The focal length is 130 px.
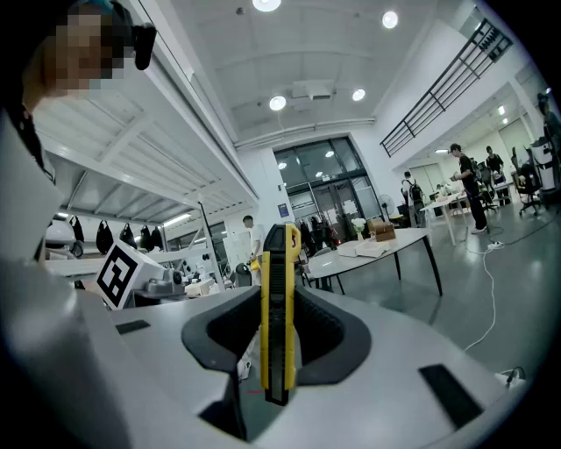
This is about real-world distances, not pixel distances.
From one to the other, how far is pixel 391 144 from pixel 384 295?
5919 mm

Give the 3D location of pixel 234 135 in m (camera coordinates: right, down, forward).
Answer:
(-1.602, -3.006, 3.959)

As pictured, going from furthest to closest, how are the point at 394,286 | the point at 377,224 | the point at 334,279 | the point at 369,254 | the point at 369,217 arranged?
1. the point at 369,217
2. the point at 377,224
3. the point at 334,279
4. the point at 394,286
5. the point at 369,254

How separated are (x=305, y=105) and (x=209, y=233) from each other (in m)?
5.274

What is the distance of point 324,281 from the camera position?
3.058 ft

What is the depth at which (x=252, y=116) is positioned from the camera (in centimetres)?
409.7

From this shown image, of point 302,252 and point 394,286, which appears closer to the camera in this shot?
point 394,286

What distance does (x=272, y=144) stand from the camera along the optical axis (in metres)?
4.664

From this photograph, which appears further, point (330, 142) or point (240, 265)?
point (330, 142)

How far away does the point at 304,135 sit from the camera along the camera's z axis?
182.63 inches

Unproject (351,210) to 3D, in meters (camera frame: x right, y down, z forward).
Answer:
(2.634, -0.462, 4.612)

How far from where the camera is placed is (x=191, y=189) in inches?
100.17

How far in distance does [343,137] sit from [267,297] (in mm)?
6851

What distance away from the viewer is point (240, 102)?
341.4 cm

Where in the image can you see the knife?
[279,307]

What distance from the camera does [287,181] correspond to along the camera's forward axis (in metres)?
4.799

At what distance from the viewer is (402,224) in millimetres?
3570

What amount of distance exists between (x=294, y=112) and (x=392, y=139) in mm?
4082
